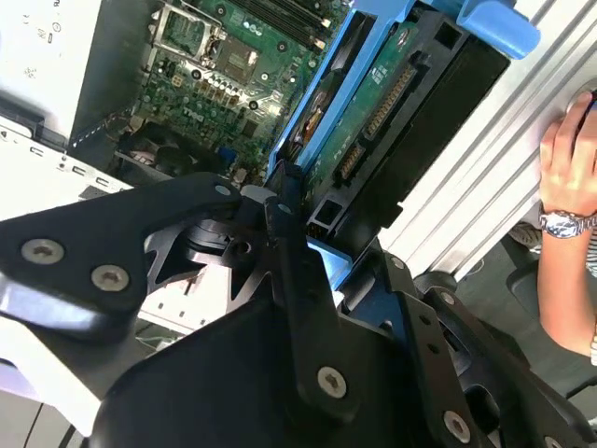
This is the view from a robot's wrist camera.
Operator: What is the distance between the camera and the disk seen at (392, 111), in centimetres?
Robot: 10.9 cm, roughly.
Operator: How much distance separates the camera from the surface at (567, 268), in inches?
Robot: Roughly 21.6 in.
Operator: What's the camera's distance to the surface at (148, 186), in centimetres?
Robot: The depth is 9.5 cm.
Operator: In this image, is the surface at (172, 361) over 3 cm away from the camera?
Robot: yes
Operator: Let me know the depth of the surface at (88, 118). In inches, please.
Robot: Its depth is about 13.6 in.
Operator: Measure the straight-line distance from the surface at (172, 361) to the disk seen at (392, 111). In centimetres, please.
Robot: Looks like 8.8 cm.
